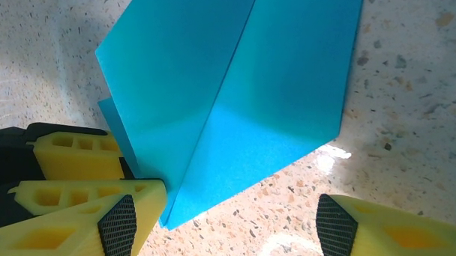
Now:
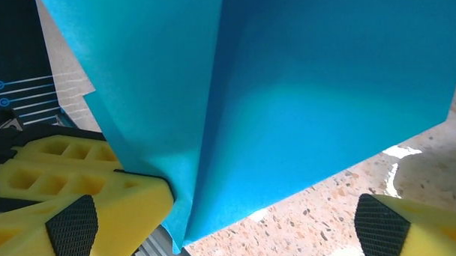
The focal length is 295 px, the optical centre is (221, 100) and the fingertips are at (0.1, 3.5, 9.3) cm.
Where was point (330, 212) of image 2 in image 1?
[256, 211]
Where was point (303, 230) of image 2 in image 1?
[234, 230]
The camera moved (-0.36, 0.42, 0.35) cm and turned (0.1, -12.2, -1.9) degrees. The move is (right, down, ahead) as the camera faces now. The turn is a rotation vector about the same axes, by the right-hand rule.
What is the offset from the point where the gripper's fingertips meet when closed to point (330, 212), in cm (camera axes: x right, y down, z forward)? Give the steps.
Match in image 1: (256, 211)
Lens distortion: small, but there's too little parallax to triangulate reliably
Depth ≈ 12.1 cm
Right of the camera = (x − centre x) × depth ÷ focal length = (330 − 221) × 12.1 ÷ 295 = 4.5 cm
Down from the camera = (y − centre y) × depth ÷ focal length = (212 − 100) × 12.1 ÷ 295 = 4.6 cm
Offset = (right, down, depth) − fingertips = (4.5, 4.6, 12.1) − (0.1, 3.5, 9.3) = (4.4, 1.1, 2.8) cm
Between the fingers? no
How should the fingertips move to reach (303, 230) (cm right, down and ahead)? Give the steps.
Match in image 1: (234, 230)
Lens distortion: small
With the camera's turn undone = (234, 230) rotated by (-0.1, 12.2, 1.9) degrees = (294, 236)
Disparity in x = 294 − 303 = -9 px, too small to triangulate
Depth ≈ 13.6 cm
Right of the camera = (x − centre x) × depth ÷ focal length = (303 − 221) × 13.6 ÷ 295 = 3.8 cm
Down from the camera = (y − centre y) × depth ÷ focal length = (230 − 100) × 13.6 ÷ 295 = 6.0 cm
Offset = (right, down, depth) − fingertips = (3.8, 6.0, 13.6) − (0.1, 3.5, 9.3) = (3.7, 2.5, 4.3) cm
Between the fingers? no
